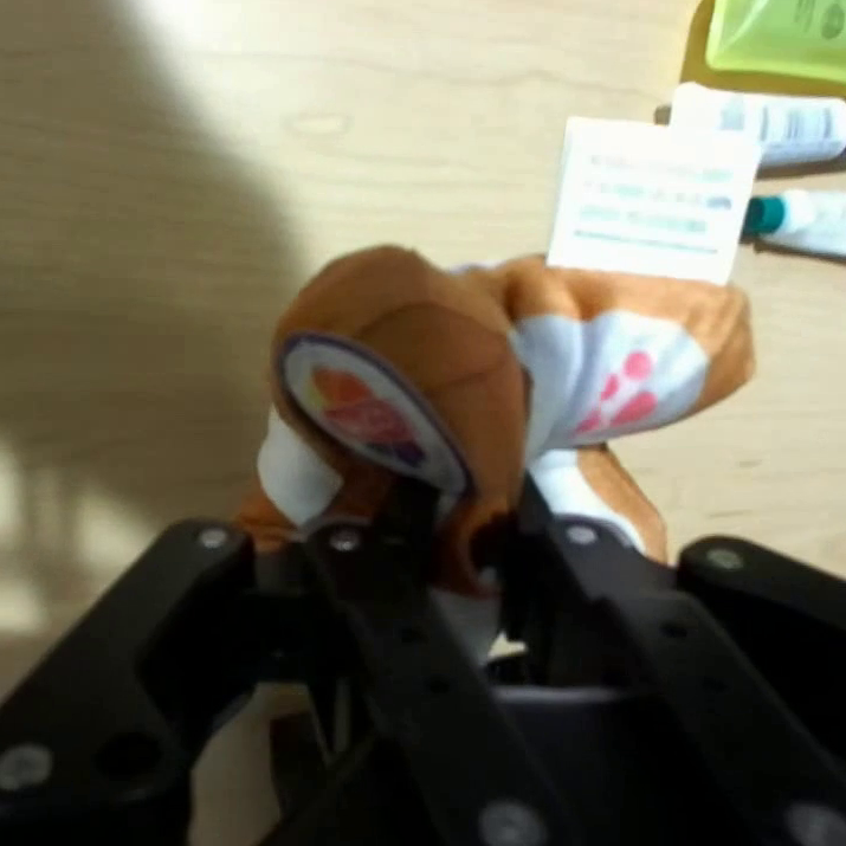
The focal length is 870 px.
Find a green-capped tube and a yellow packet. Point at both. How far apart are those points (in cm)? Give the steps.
Green-capped tube: at (837, 223), depth ≈ 29.1 cm
Yellow packet: at (825, 43), depth ≈ 27.7 cm
Gap in the image plane ≈ 5.5 cm
Depth gap = 29.1 - 27.7 = 1.4 cm
Straight-line distance = √(gap in the image plane² + depth gap²) = √(5.5² + 1.4²) = 5.7 cm
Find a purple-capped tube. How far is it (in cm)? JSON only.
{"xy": [783, 122], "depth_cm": 27.2}
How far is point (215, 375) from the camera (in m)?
0.241
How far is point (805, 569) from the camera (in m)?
0.119
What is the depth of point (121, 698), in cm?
9.4
